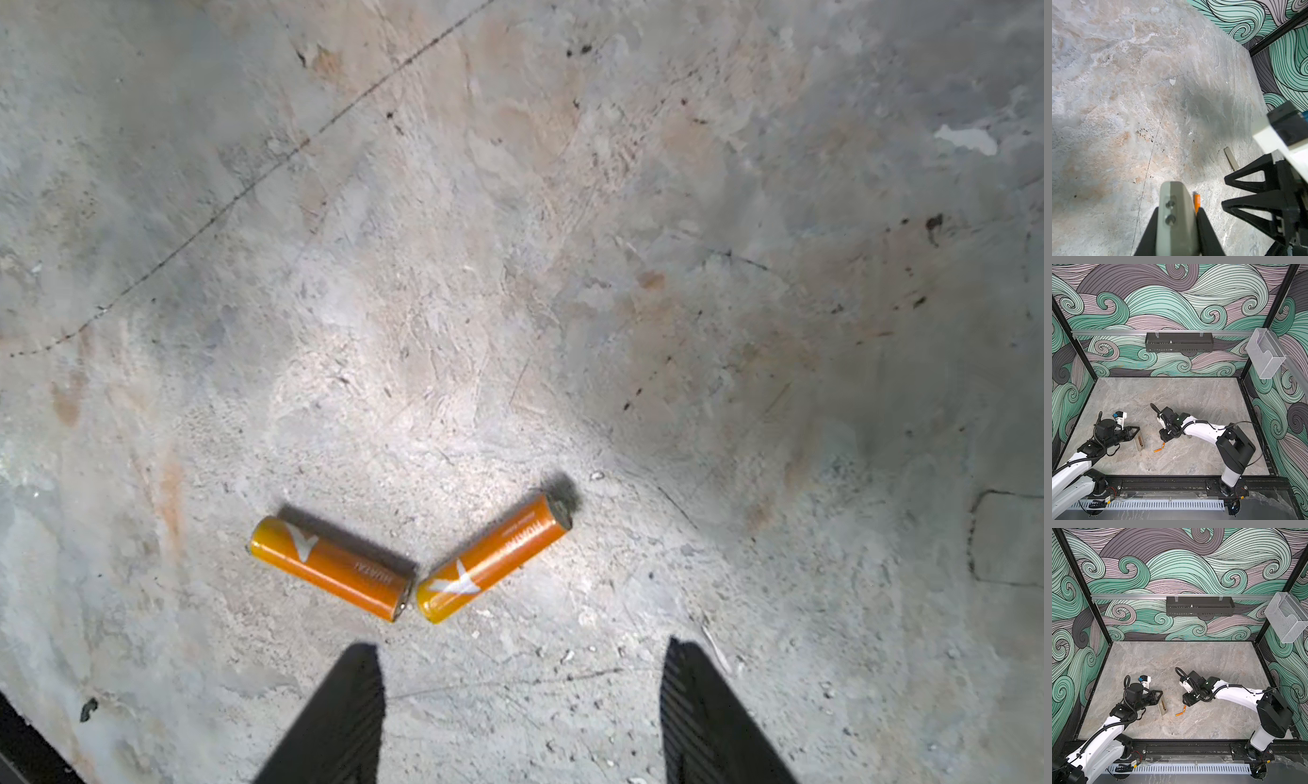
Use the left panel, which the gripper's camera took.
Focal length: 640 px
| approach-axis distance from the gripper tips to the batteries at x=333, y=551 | 6.0 cm |
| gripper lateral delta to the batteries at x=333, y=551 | 4.6 cm left |
